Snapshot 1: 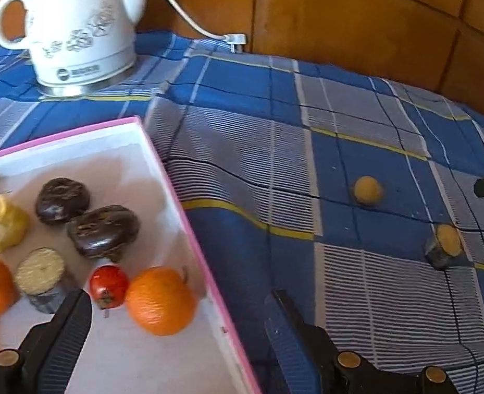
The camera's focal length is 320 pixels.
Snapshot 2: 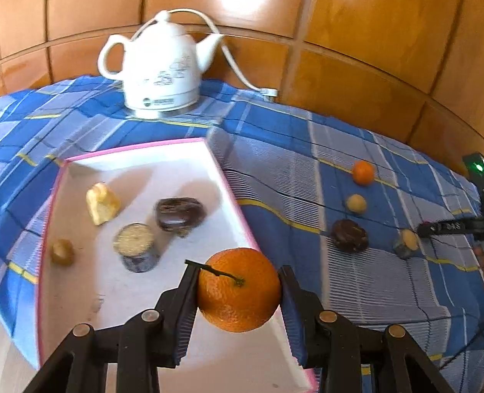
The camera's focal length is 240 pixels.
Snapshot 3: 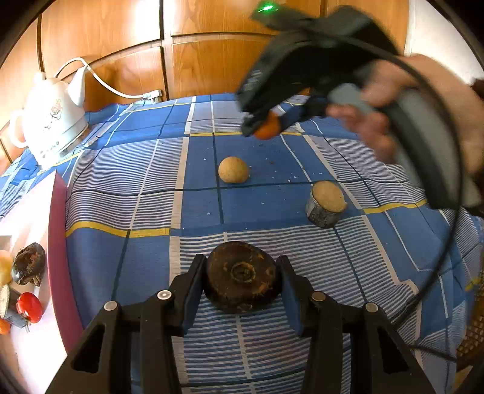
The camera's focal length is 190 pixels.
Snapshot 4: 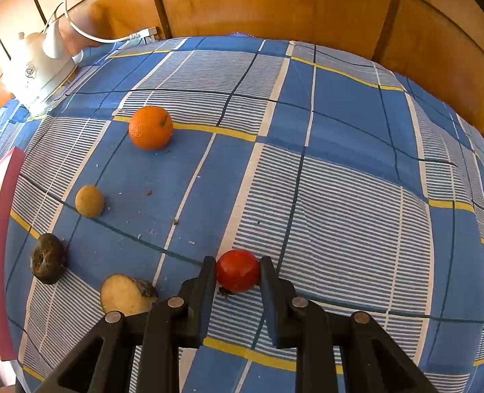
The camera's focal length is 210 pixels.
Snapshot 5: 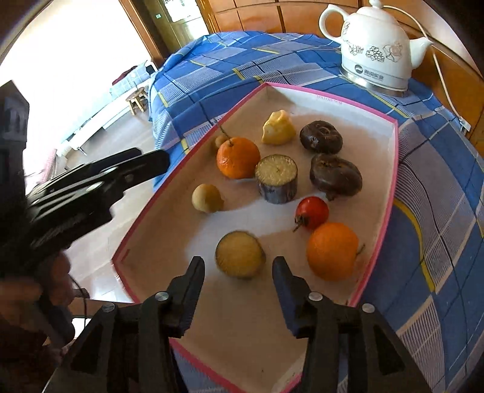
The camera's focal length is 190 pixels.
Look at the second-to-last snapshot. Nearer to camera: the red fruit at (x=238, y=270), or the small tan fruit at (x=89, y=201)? the red fruit
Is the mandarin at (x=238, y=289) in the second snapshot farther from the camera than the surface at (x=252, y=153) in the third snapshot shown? no
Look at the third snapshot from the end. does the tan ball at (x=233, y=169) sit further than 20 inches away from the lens no
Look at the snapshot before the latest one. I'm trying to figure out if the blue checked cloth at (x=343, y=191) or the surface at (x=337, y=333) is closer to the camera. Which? the surface at (x=337, y=333)
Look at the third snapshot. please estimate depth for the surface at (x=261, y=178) 7.2 inches
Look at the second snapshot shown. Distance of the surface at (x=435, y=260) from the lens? 10.0 inches
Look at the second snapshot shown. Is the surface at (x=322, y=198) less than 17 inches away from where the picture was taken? yes
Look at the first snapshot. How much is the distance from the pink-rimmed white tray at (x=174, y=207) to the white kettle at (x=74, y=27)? 10.6 inches
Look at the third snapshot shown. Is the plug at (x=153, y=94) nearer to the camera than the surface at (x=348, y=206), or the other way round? the surface at (x=348, y=206)
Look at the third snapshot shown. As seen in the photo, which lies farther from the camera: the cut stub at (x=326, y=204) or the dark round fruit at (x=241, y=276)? the cut stub
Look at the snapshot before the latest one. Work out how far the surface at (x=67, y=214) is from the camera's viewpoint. 5.8 inches
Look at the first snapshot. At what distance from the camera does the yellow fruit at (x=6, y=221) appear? 7.2 inches
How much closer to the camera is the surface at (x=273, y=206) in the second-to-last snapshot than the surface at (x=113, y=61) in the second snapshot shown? 14.6 inches
